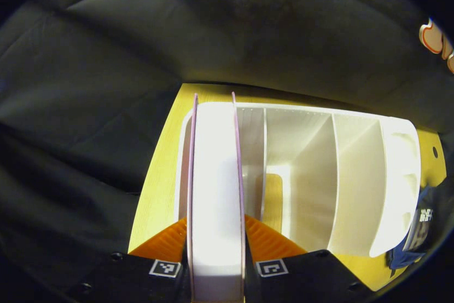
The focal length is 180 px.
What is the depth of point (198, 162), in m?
0.132
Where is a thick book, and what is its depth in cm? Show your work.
Pixel: (216, 198)
Edges: (187, 203), (243, 203)
Apparent size = 243 - 187 = 56 px
Real size ~ 3.8 cm
Depth = focal length * real size / apparent size = 180 * 3.8 / 56 = 12.2 cm
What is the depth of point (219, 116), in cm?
15.7
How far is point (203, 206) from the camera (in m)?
0.112
